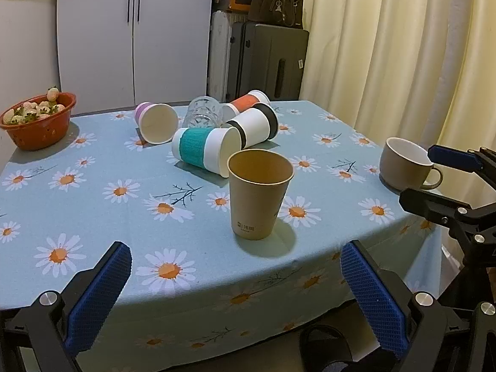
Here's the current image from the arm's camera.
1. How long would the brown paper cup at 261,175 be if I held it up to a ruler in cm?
10.0 centimeters.
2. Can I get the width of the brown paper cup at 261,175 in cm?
That'd be about 5.6 centimeters.
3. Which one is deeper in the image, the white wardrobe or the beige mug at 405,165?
The white wardrobe is farther.
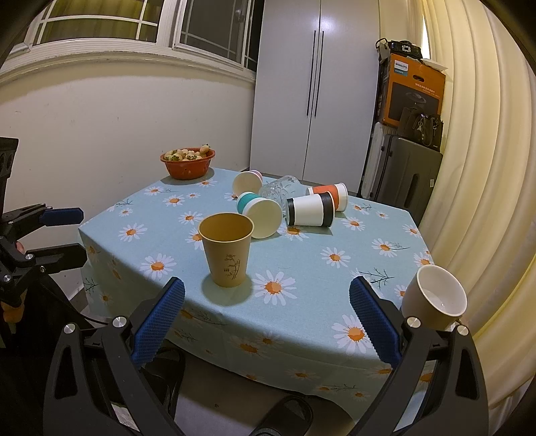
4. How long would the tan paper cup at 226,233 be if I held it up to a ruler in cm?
10.1 centimeters.
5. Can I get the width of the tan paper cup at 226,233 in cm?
That'd be about 5.6 centimeters.
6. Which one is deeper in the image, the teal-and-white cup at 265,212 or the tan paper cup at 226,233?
The teal-and-white cup is farther.
